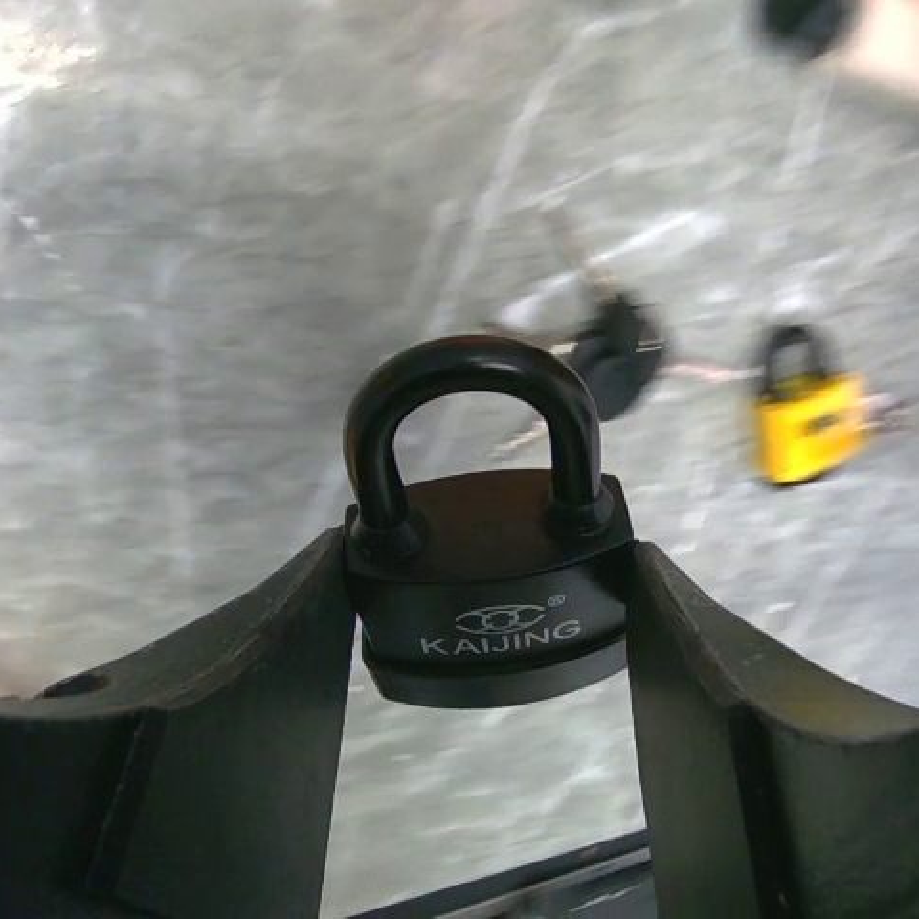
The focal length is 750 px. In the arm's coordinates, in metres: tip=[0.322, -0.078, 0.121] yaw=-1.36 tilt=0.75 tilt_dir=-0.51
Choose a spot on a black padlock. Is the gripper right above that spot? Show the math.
Black padlock: pixel (483, 575)
Where the gripper would land: (500, 553)
Offset right in the image ≈ -0.013 m
Offset up in the image ≈ 0.006 m, ignoring height (the point only appears below the landing spot because of the viewpoint)
Image right, in the arm's axes = (cos(yaw), sin(yaw)) = (cos(-1.36), sin(-1.36)) = (0.209, -0.978)
Image up, in the arm's axes = (-sin(yaw), cos(yaw)) = (0.978, 0.209)
Move = offset right × image right + offset up × image up = -0.013 × (0.209, -0.978) + 0.006 × (0.978, 0.209) = (0.003, 0.014) m
Target = tip + move = (0.322, -0.078) + (0.003, 0.014) = (0.325, -0.064) m
Distance to move = √(0.003² + 0.014²) = 0.014 m
Lined up (within 0.02 m)? 0.014 < 0.02, so yes
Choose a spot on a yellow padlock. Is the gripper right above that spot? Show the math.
Yellow padlock: pixel (810, 410)
Where the gripper would land: (500, 553)
Offset right in the image ≈ 0.196 m
Offset up in the image ≈ -0.019 m, ignoring height (the point only appears above the landing spot because of the viewpoint)
Image right, in the arm's axes = (cos(yaw), sin(yaw)) = (cos(-1.36), sin(-1.36)) = (0.209, -0.978)
Image up, in the arm's axes = (-sin(yaw), cos(yaw)) = (0.978, 0.209)
Move = offset right × image right + offset up × image up = 0.196 × (0.209, -0.978) + (-0.019) × (0.978, 0.209) = (0.022, -0.196) m
Target = tip + move = (0.322, -0.078) + (0.022, -0.196) = (0.344, -0.274) m
Distance to move = √(0.022² + (-0.196)²) = 0.197 m
Lined up (within 0.02 m)? 0.197 ≥ 0.02, so no
